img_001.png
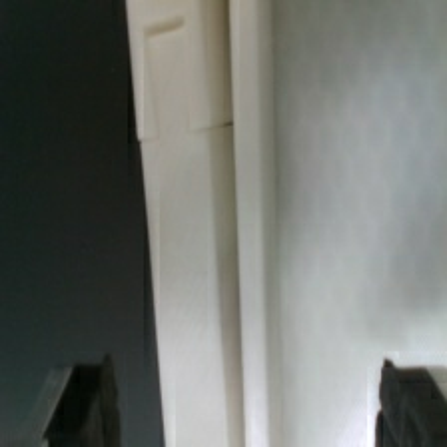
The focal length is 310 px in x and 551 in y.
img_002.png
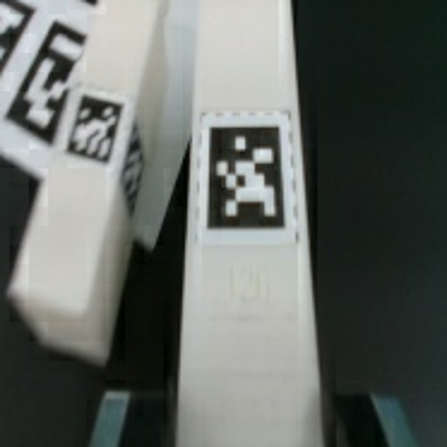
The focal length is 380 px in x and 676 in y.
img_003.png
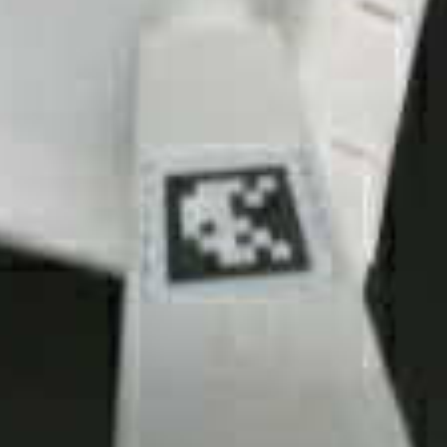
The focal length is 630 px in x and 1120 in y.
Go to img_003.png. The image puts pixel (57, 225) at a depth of 15.4 centimeters.
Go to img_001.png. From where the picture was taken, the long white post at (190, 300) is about 8.8 centimeters away.
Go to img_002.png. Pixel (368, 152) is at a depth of 20.3 centimeters.
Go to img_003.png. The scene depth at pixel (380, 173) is 15.9 centimeters.
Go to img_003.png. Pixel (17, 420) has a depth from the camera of 19.3 centimeters.
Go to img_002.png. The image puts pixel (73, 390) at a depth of 16.9 centimeters.
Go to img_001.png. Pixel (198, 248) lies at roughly 8.6 centimeters from the camera.
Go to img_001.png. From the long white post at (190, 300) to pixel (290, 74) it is 5.0 centimeters.
